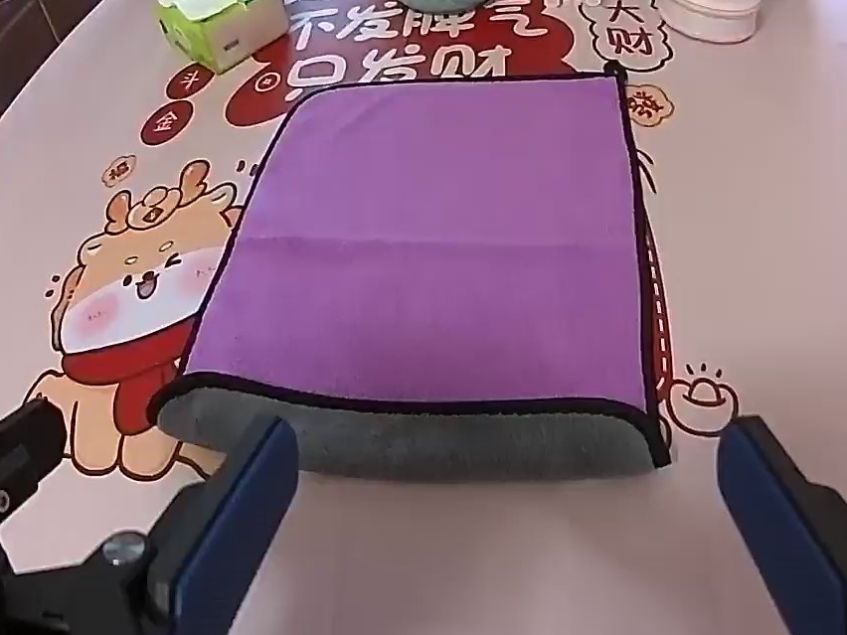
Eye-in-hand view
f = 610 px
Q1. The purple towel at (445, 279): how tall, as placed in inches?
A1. around 1.0 in

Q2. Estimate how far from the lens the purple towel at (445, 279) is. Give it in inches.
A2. around 15.2 in

